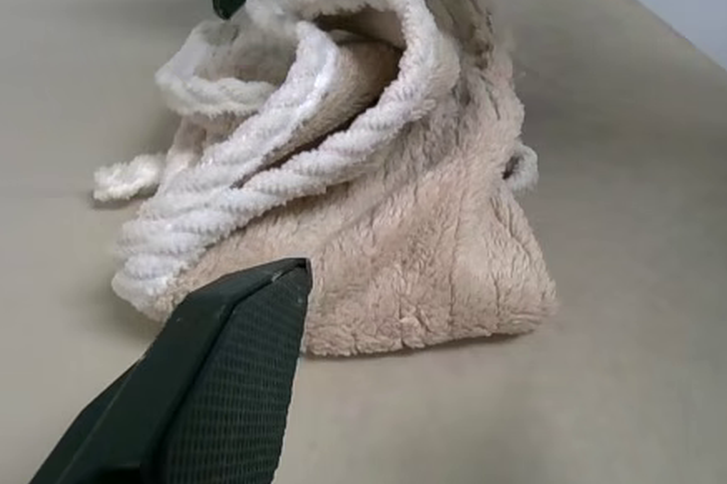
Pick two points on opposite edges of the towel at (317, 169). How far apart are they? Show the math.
Physical size ≈ 12.7 cm
Edge pixels: (98, 203), (520, 138)
Apparent size = sqrt((520 - 98)^2 + (203 - 138)^2) = 427 px
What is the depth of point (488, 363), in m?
0.16
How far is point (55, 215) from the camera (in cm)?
18.7
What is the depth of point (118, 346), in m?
0.15
